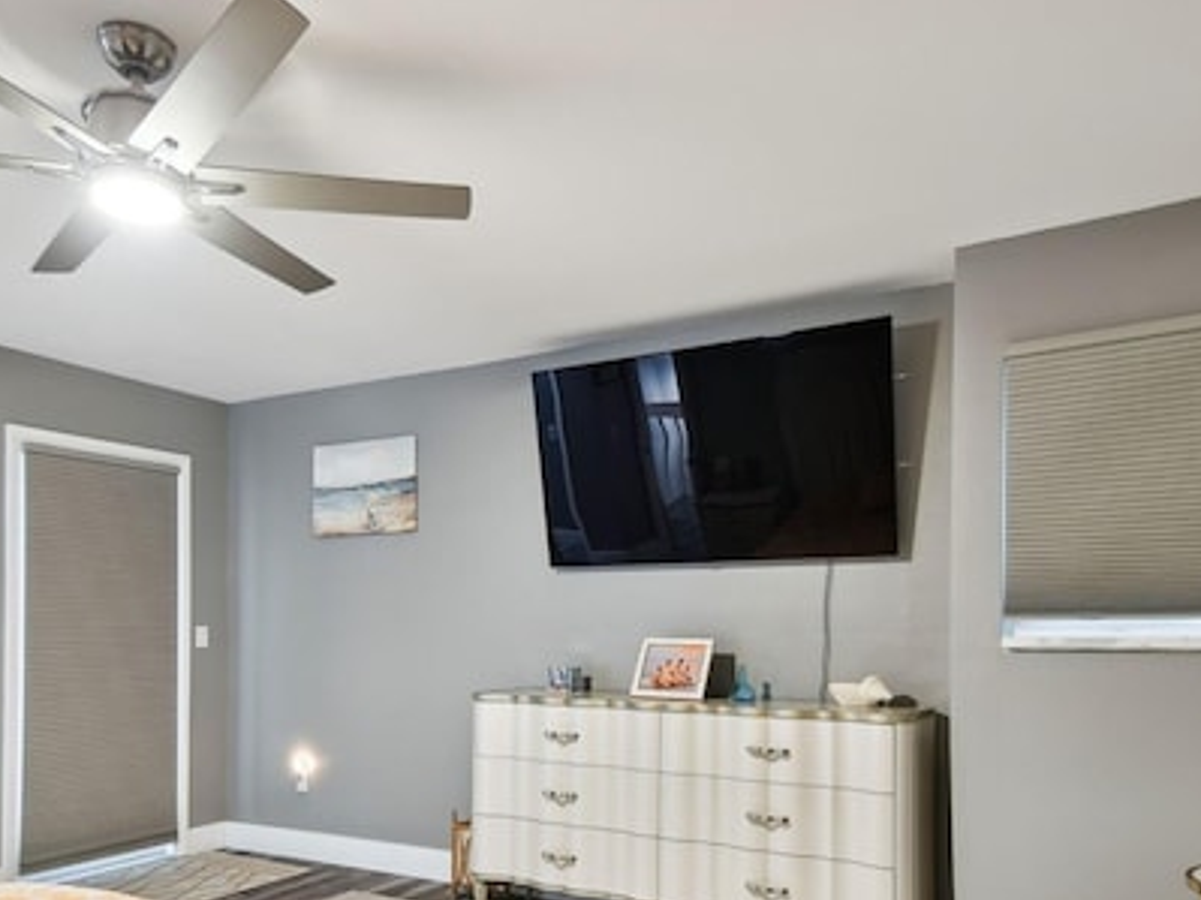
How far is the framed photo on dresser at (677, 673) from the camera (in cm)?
413.7
